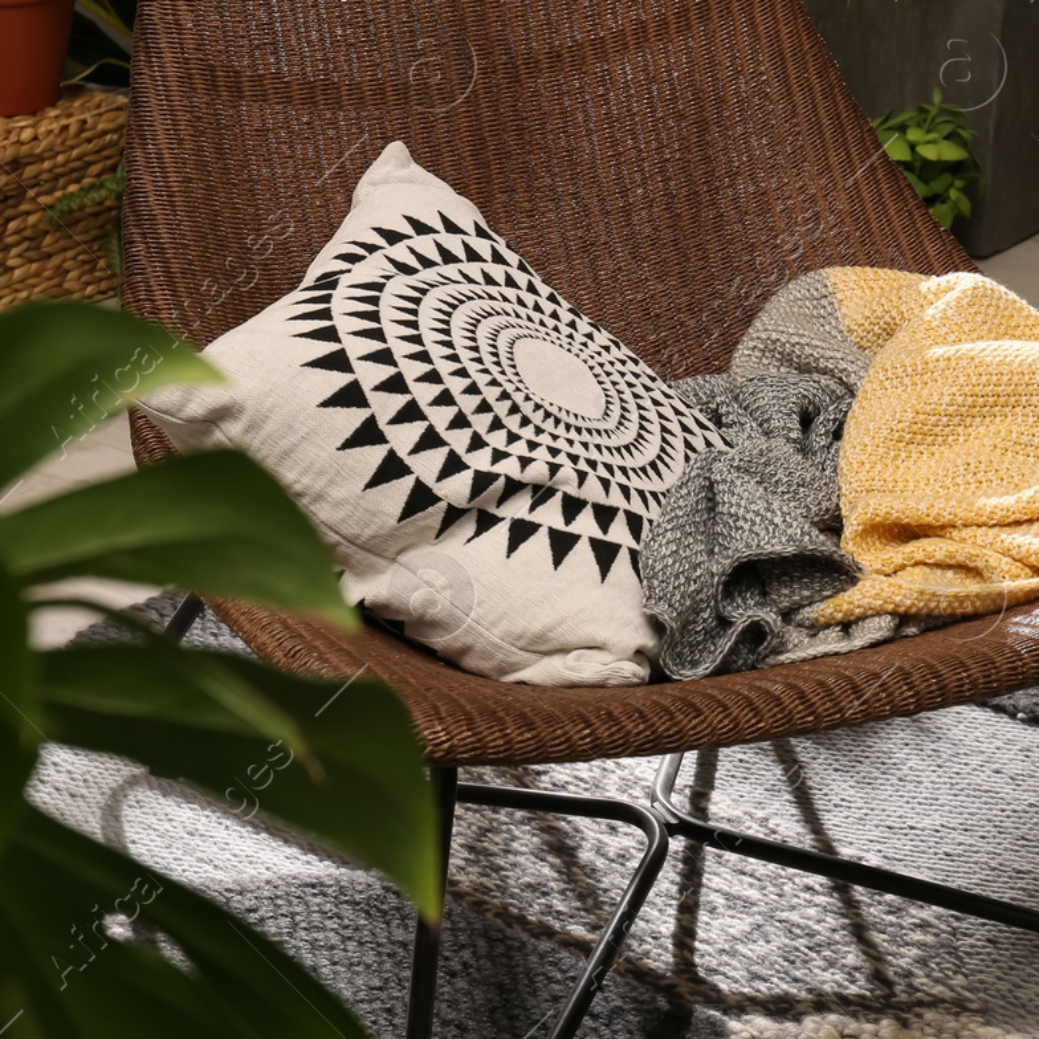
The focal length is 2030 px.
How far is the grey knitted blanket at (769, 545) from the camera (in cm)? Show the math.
Edge pixels: (765, 375), (765, 667)
Real size: about 21.9 cm
Apparent size = 667 - 375 = 292 px
Depth = focal length * real size / apparent size = 2030 * 21.9 / 292 = 152.2 cm
